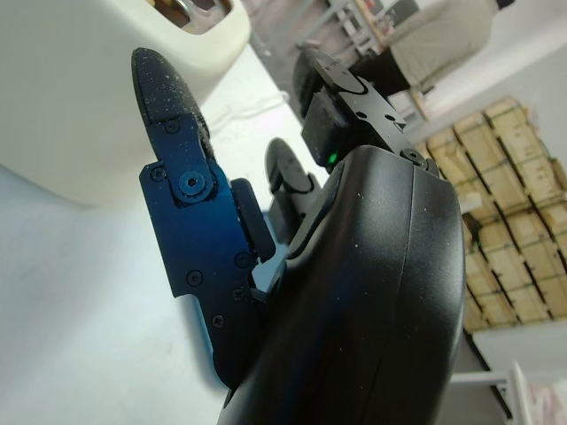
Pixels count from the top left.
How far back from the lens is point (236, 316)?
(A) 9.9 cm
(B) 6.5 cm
B
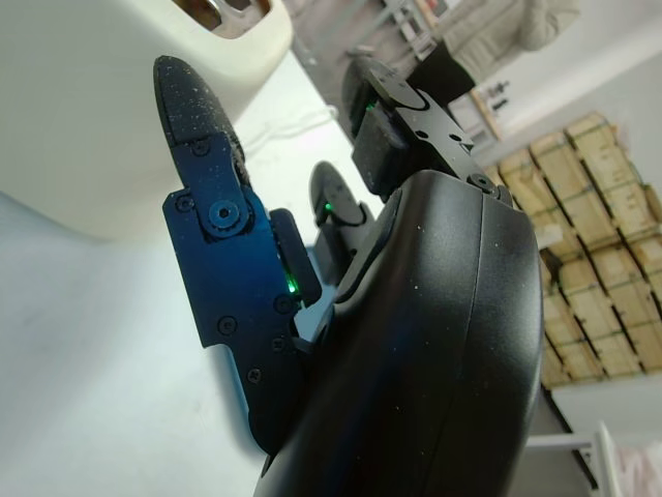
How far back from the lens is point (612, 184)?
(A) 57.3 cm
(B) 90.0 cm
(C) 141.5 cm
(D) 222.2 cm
D
